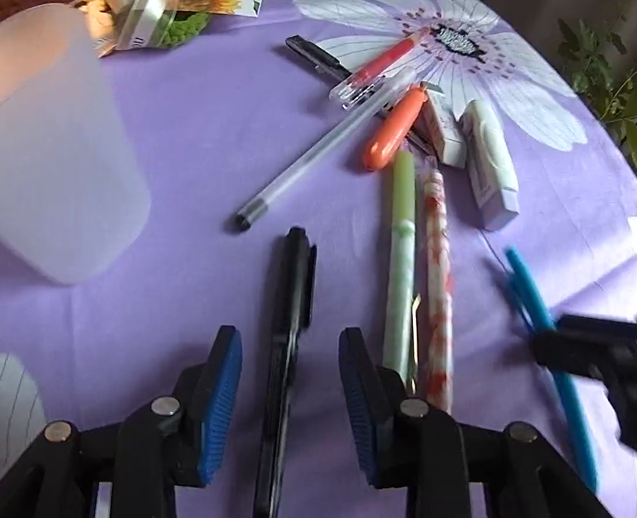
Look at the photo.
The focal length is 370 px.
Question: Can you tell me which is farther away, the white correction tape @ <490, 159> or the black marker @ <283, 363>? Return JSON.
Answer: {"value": "white correction tape"}

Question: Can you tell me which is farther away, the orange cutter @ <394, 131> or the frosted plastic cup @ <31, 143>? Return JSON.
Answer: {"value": "orange cutter"}

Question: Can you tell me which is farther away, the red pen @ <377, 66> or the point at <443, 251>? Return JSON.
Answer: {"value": "red pen @ <377, 66>"}

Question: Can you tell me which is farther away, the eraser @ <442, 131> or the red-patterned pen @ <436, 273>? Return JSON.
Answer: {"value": "eraser"}

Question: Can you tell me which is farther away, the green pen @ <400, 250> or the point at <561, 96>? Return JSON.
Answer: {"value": "point at <561, 96>"}

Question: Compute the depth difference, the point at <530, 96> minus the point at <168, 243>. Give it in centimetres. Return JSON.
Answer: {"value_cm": 8.7}

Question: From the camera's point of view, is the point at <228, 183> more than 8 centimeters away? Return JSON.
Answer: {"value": true}

